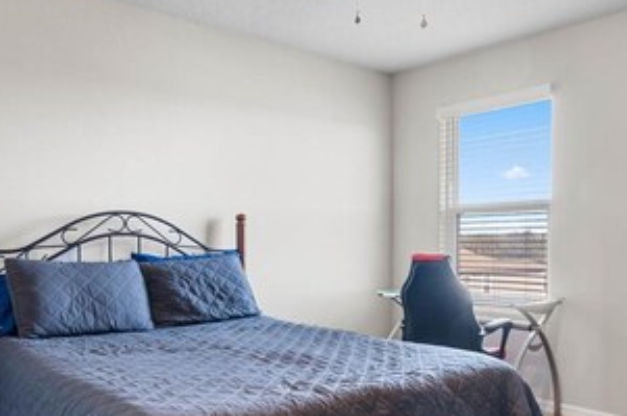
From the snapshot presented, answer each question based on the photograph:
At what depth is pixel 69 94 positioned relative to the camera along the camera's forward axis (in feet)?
11.5

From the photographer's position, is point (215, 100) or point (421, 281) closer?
point (421, 281)

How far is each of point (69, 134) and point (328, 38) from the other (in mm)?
1769

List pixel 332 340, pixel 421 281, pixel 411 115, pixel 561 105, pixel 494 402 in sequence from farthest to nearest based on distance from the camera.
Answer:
1. pixel 411 115
2. pixel 561 105
3. pixel 421 281
4. pixel 332 340
5. pixel 494 402

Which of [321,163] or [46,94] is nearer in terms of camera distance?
[46,94]

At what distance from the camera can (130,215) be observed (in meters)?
3.68

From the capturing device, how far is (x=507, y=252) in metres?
4.30

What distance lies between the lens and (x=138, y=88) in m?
3.77

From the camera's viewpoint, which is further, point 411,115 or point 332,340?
point 411,115

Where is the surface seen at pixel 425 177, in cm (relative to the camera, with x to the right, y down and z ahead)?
(86, -22, 484)

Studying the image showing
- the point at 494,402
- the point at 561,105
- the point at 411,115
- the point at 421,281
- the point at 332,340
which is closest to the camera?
the point at 494,402

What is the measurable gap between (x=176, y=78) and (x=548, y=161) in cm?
240

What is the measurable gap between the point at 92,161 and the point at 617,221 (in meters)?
3.03

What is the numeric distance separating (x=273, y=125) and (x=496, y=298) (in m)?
1.94

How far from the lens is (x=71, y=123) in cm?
351

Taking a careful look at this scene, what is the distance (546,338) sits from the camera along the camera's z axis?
3.93 meters

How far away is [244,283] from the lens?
3565mm

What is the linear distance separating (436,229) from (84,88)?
261cm

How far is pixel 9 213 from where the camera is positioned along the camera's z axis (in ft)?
10.8

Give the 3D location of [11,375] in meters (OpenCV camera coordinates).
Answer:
(-1.15, 0.64, 2.40)

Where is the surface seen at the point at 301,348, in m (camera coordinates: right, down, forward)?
(-0.05, 0.58, 2.55)

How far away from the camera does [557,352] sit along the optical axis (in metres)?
3.89

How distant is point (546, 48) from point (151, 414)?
137 inches
